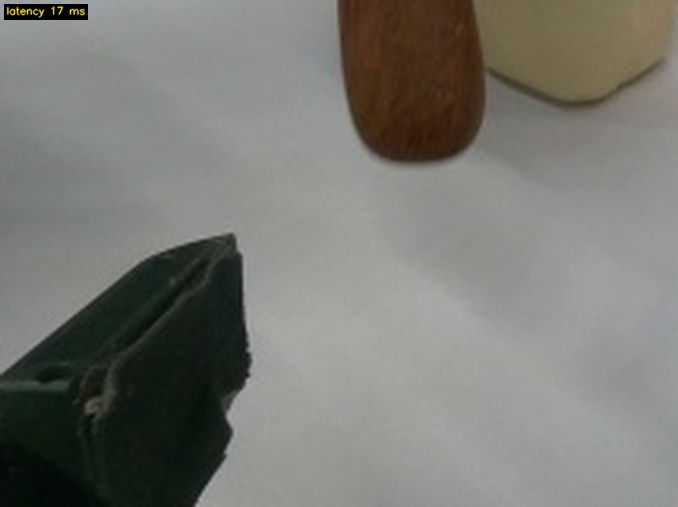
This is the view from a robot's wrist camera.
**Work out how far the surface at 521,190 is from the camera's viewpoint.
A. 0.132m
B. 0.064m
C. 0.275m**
C. 0.275m

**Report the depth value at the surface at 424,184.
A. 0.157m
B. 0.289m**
B. 0.289m

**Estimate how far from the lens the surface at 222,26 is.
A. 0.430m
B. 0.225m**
A. 0.430m

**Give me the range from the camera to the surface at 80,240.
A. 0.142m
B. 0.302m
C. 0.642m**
B. 0.302m

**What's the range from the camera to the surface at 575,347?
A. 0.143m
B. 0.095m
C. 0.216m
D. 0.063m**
C. 0.216m

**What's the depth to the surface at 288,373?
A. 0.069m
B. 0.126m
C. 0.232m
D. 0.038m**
C. 0.232m

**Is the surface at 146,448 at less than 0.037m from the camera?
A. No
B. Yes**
A. No

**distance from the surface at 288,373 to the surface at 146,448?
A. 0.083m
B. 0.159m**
B. 0.159m

